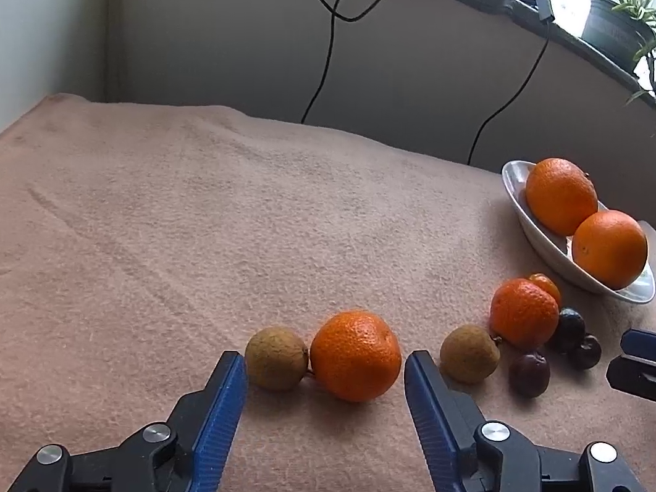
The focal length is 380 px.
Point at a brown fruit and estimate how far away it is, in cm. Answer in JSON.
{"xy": [276, 358], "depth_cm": 13.4}
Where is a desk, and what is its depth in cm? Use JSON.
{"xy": [136, 246], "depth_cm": 17.4}
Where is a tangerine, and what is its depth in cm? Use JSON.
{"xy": [355, 355], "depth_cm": 13.5}
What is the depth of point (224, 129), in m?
0.27
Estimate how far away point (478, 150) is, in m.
0.49
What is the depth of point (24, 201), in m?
0.17
